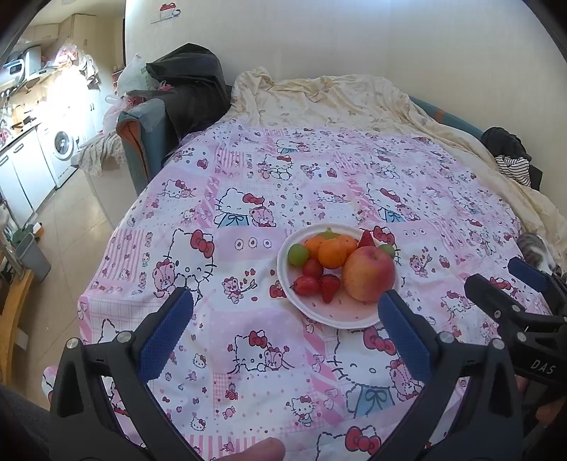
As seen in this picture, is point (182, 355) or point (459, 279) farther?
point (459, 279)

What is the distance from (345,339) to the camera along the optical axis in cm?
25.5

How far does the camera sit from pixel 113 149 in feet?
1.777

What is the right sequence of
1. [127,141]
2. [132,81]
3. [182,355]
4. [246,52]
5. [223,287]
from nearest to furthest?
[182,355]
[223,287]
[127,141]
[132,81]
[246,52]

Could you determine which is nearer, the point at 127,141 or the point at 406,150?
the point at 127,141

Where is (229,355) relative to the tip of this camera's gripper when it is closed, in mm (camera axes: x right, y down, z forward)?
(-64, 112, 83)

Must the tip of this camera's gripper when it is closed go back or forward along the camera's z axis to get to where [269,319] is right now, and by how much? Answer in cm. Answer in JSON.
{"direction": "forward", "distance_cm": 12.7}

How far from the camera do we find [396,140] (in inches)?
33.27

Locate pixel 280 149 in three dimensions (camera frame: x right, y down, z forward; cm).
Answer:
(-1.2, -23.8, 63.5)

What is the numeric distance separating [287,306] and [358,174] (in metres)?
0.411

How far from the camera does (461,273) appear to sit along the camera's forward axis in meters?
0.319

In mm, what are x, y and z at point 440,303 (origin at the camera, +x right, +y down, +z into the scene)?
(258, 125, 278)

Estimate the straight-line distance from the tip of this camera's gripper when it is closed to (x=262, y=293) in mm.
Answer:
183

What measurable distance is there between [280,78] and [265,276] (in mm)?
1524

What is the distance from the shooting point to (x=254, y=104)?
1120mm

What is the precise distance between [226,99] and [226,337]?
3.977 ft

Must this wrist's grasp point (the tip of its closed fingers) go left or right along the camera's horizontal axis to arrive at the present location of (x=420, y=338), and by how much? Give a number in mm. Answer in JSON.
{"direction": "right", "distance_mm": 52}

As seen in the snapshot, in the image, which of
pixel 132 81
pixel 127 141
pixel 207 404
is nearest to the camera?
pixel 207 404

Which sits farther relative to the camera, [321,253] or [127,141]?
[127,141]

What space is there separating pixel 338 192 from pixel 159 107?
0.531 m

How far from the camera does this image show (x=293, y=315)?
0.269 meters

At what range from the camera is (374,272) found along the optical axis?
0.269m

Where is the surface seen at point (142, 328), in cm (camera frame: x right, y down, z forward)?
(-5.7, 4.1, 6.8)

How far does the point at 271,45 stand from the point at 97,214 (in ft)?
4.975

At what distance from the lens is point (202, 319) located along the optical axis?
242mm

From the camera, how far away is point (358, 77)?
125.9 centimetres

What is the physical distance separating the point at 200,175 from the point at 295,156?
10.95 inches
